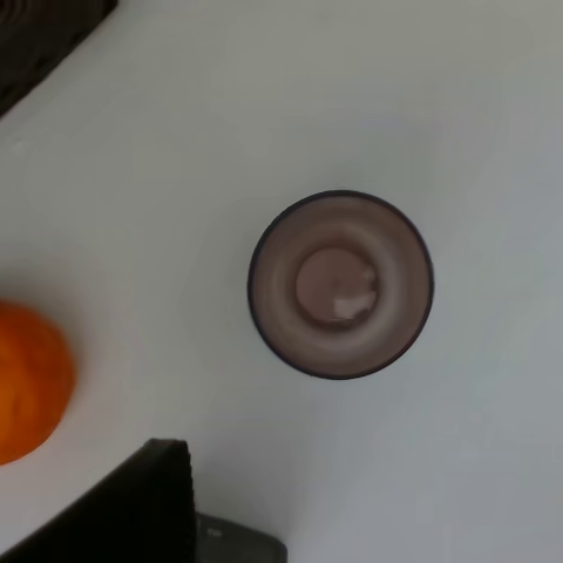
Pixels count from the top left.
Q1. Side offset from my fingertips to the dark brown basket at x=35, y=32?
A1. 13.4 cm left

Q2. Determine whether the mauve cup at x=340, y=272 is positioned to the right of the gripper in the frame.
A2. no

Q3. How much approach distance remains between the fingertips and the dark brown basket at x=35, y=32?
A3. 19.6 cm

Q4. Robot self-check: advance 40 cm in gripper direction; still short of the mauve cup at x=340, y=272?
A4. no

